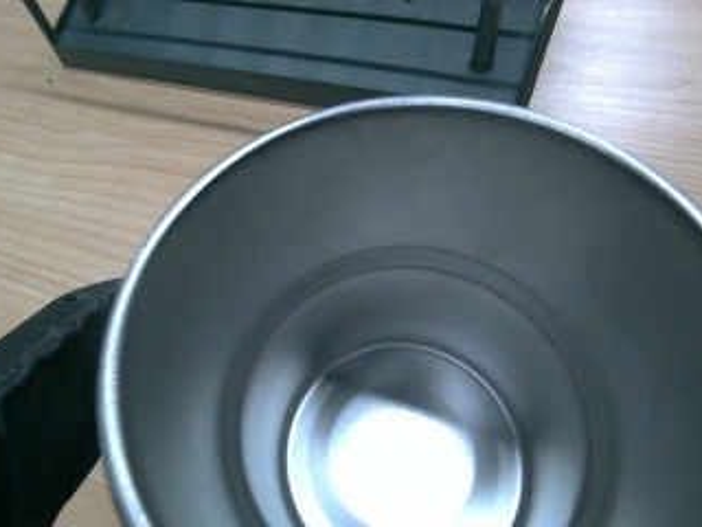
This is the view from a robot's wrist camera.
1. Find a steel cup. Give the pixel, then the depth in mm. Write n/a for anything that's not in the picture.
(x=437, y=363), 130 mm
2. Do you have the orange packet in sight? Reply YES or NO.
NO.
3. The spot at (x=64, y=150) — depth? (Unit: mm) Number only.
207
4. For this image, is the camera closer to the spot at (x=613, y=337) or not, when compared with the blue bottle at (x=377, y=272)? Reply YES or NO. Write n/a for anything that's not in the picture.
n/a
